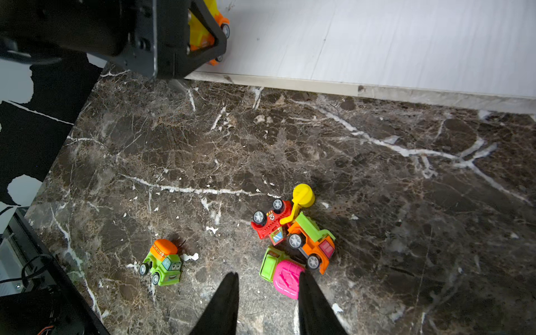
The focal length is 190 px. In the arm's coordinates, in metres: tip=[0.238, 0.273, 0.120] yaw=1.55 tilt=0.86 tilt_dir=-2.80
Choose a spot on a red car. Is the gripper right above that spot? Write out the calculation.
Red car: pixel (267, 226)
Spot straight below the gripper: (307, 260)
Gap right in the picture ≈ -0.033 m
Gap up in the picture ≈ 0.030 m
Picture right, in the arm's axes = (cos(yaw), sin(yaw)) = (cos(1.55), sin(1.55)) = (0.021, 1.000)
Picture up, in the arm's axes = (-sin(yaw), cos(yaw)) = (-1.000, 0.021)
Move = gap right × picture right + gap up × picture up = -0.033 × (0.021, 1.000) + 0.030 × (-1.000, 0.021) = (-0.031, -0.032) m
Target = tip + move = (0.238, 0.273) + (-0.031, -0.032) = (0.207, 0.241) m
Distance to move = √((-0.031)² + (-0.032)²) = 0.045 m
Lined up (within 0.02 m)? 0.045 ≥ 0.02, so no
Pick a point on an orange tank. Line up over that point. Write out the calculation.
Orange tank: pixel (162, 248)
Spot straight below the gripper: (307, 260)
Gap right in the picture ≈ -0.174 m
Gap up in the picture ≈ 0.008 m
Picture right, in the arm's axes = (cos(yaw), sin(yaw)) = (cos(1.55), sin(1.55)) = (0.021, 1.000)
Picture up, in the arm's axes = (-sin(yaw), cos(yaw)) = (-1.000, 0.021)
Move = gap right × picture right + gap up × picture up = -0.174 × (0.021, 1.000) + 0.008 × (-1.000, 0.021) = (-0.012, -0.174) m
Target = tip + move = (0.238, 0.273) + (-0.012, -0.174) = (0.226, 0.099) m
Distance to move = √((-0.012)² + (-0.174)²) = 0.174 m
Lined up to begin with (within 0.02 m)? 0.174 ≥ 0.02, so no
